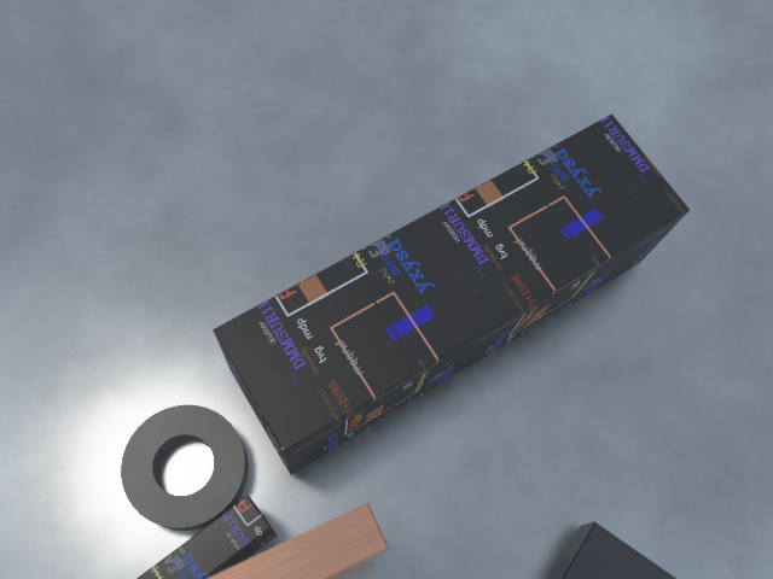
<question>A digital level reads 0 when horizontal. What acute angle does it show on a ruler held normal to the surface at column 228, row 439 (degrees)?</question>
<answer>90 degrees</answer>
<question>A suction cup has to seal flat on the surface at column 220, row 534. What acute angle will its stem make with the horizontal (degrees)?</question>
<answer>90 degrees</answer>
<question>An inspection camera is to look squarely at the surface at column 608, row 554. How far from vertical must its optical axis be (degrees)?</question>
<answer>0 degrees</answer>
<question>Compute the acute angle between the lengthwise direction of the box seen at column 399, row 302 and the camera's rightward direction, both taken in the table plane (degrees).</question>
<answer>32 degrees</answer>
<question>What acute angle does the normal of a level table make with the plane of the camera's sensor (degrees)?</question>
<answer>69 degrees</answer>
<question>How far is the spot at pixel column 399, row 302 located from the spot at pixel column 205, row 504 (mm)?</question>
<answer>146 mm</answer>
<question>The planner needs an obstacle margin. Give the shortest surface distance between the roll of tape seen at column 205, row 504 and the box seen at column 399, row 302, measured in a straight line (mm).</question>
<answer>14 mm</answer>
